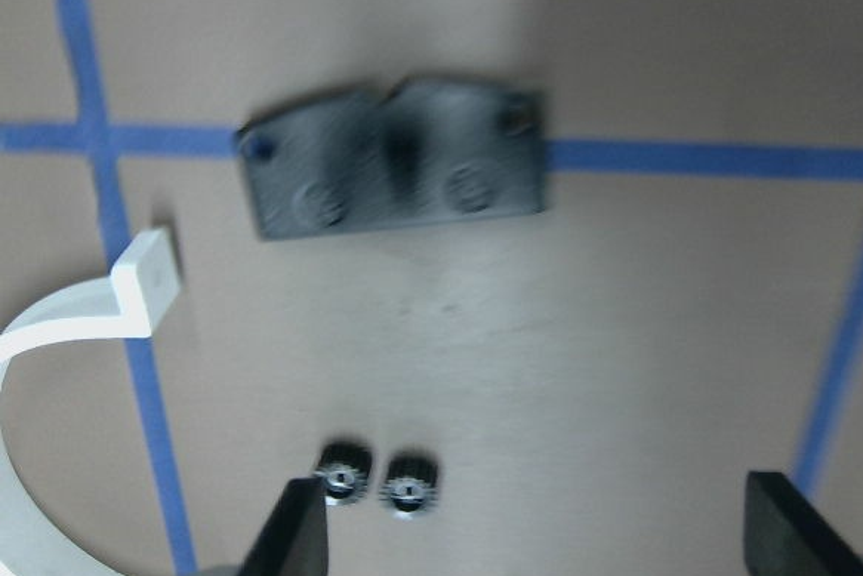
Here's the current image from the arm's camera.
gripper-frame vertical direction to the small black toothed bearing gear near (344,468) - Down.
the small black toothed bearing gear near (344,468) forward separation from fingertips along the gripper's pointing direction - 8.7 cm.
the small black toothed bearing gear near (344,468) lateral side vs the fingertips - Left.
